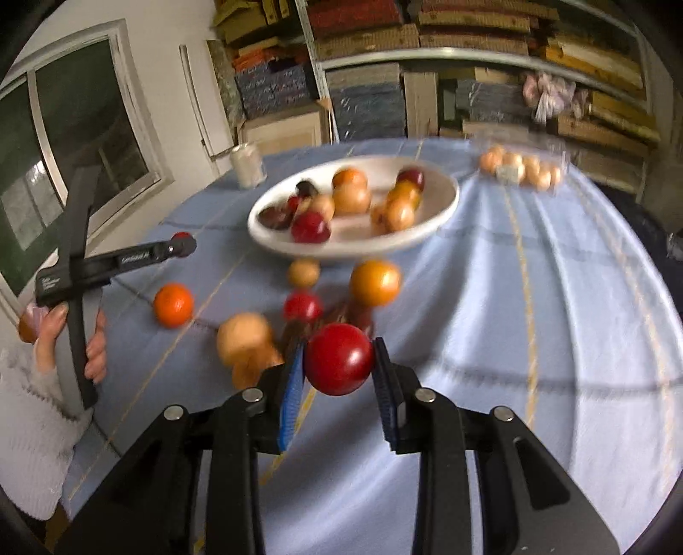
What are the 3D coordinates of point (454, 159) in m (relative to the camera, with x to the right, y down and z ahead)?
(0.223, -0.231, 0.423)

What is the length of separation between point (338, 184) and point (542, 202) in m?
0.293

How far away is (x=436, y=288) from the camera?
20.9 cm

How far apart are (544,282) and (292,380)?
22.7 cm

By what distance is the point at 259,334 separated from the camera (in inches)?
7.13

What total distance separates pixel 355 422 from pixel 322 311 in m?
0.085

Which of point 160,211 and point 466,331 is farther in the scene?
point 160,211

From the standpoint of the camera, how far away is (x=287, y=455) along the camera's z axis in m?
0.133

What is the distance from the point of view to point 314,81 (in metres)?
1.152

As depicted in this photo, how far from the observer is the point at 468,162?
1.320 feet

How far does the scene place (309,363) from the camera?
0.103 metres

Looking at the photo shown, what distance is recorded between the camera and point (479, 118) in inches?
36.39

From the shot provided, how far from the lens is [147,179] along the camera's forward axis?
110.1 centimetres

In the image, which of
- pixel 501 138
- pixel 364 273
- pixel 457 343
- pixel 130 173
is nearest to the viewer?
pixel 457 343

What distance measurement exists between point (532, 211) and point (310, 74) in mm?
1430

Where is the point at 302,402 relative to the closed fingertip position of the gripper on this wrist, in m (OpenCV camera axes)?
(-0.024, 0.044, 0.031)

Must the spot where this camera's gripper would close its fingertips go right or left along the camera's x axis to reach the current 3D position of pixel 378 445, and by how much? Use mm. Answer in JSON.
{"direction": "right", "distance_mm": 23}

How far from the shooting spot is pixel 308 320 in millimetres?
173

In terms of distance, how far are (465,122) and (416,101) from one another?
0.266 metres

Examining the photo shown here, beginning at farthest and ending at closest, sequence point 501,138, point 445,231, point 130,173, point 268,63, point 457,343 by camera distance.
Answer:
point 268,63 > point 130,173 > point 501,138 > point 445,231 > point 457,343

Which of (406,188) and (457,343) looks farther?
(406,188)

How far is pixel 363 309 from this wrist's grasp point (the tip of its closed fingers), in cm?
6.2

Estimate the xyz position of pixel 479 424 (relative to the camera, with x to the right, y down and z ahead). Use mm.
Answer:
(43, 43, 62)

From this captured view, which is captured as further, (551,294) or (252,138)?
(252,138)

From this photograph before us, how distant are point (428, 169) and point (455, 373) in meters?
0.274

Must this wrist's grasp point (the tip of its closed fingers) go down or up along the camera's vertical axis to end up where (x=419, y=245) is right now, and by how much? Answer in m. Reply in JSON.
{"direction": "up", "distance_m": 0.072}

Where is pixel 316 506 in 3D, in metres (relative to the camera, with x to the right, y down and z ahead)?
(-0.011, 0.125, 0.105)
